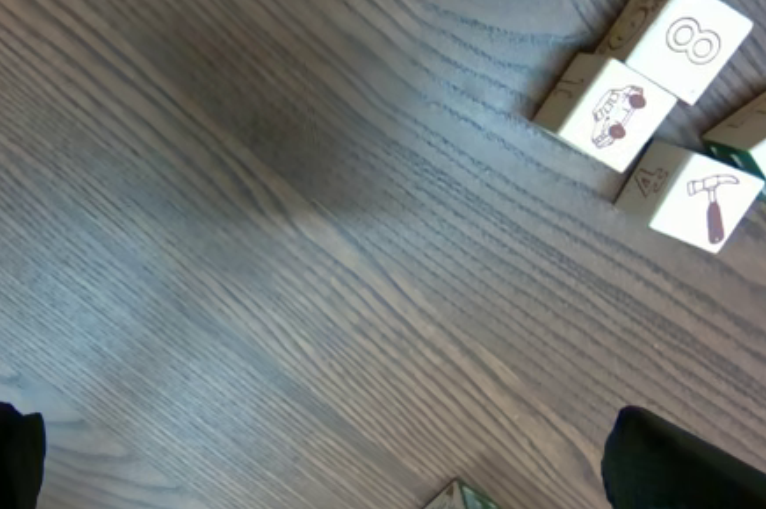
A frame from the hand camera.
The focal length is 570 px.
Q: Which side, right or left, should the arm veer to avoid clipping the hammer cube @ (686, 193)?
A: left
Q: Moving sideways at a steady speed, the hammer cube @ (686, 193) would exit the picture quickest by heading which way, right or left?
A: right
